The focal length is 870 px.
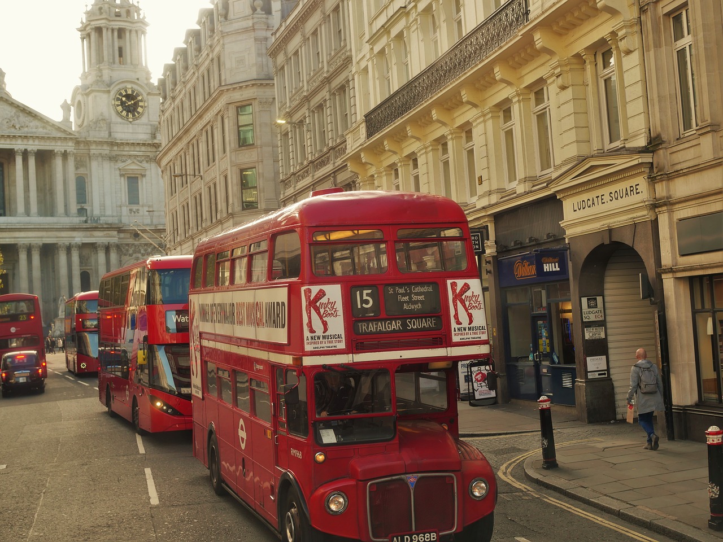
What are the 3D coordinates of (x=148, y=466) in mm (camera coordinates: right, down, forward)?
(-4082, 3756, 16750)

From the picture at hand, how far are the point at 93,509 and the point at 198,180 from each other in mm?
49492

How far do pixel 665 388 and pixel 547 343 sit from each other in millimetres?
5308

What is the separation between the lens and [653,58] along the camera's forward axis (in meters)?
16.1

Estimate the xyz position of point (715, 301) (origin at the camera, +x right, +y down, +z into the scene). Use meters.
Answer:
(6.17, 0.53, 15.20)

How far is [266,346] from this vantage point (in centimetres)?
1003

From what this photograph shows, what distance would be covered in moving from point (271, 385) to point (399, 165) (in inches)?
796

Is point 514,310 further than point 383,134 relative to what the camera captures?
No

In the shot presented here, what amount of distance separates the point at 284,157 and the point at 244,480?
33.0 metres

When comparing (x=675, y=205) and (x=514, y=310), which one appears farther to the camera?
(x=514, y=310)

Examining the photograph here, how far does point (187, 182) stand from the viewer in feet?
213

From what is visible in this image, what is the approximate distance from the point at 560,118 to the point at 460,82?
425 cm

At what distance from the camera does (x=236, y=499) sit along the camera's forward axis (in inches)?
497

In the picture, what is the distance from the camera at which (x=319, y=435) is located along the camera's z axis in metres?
8.80

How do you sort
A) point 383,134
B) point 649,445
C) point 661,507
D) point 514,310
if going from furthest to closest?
point 383,134 > point 514,310 > point 649,445 > point 661,507

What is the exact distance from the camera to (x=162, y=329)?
770 inches

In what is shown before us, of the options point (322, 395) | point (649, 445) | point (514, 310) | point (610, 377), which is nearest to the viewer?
point (322, 395)

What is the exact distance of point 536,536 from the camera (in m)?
10.1

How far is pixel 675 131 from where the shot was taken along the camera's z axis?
15812 millimetres

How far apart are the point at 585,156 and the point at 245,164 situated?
115 ft

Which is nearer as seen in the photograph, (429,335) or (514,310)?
(429,335)

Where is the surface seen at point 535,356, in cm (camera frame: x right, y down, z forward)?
(433, 213, 2169)

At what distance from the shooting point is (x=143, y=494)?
14.0m
